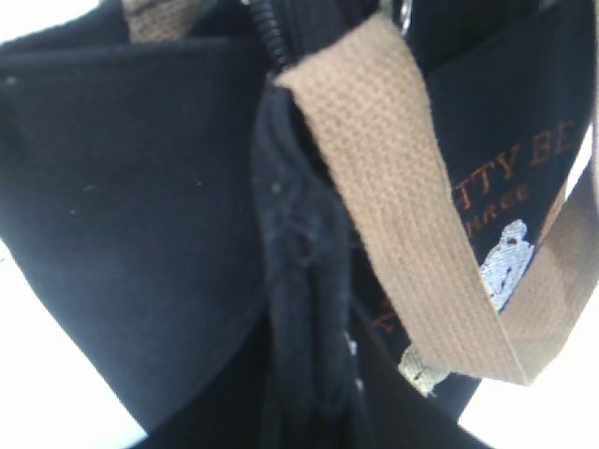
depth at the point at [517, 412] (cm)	16.9
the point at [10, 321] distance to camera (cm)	19.8
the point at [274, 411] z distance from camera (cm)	7.1
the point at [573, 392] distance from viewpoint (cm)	17.1
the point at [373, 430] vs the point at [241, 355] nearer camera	point at [373, 430]
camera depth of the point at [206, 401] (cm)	7.3
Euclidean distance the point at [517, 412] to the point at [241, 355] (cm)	13.0
